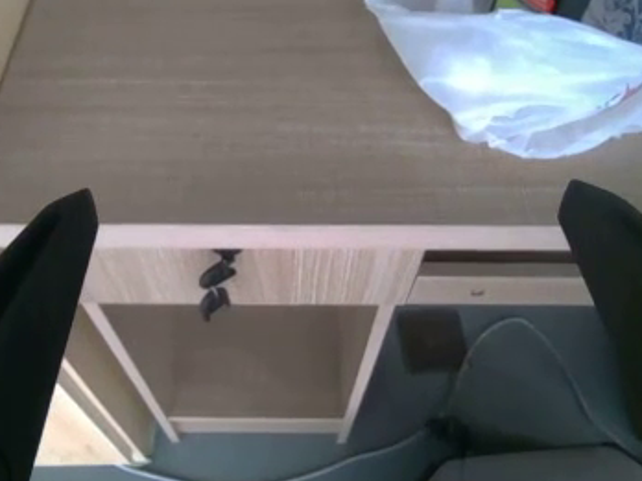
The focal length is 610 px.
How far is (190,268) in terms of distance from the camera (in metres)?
0.45

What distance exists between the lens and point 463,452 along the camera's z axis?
3.282 ft

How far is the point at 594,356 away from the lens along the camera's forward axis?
110.4 cm

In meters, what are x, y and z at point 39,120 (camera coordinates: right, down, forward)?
(-0.200, -0.085, 0.420)

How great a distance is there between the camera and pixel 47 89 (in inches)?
17.15

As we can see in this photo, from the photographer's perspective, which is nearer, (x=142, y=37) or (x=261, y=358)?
(x=142, y=37)

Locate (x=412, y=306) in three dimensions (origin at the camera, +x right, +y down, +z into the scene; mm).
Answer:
(165, 122, 1133)

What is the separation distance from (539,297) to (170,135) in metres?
0.33

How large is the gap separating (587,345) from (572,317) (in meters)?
0.06

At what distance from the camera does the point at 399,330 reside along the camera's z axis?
1.11 m

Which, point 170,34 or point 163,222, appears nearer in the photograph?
point 163,222

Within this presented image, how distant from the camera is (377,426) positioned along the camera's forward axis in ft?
3.33

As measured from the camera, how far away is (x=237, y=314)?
3.263ft

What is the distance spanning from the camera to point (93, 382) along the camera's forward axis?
673 mm

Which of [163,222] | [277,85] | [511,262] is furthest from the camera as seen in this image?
[511,262]

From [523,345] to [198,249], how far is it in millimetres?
827

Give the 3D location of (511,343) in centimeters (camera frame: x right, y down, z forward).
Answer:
(33.4, 18.2, 110.7)

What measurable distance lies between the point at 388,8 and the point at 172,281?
258 mm

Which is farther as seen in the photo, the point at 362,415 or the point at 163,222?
the point at 362,415

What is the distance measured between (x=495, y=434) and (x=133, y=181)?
0.82 m

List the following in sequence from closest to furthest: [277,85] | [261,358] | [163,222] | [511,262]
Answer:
[163,222] < [277,85] < [511,262] < [261,358]

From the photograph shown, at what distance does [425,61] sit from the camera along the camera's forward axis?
1.348 ft

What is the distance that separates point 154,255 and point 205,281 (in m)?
0.05
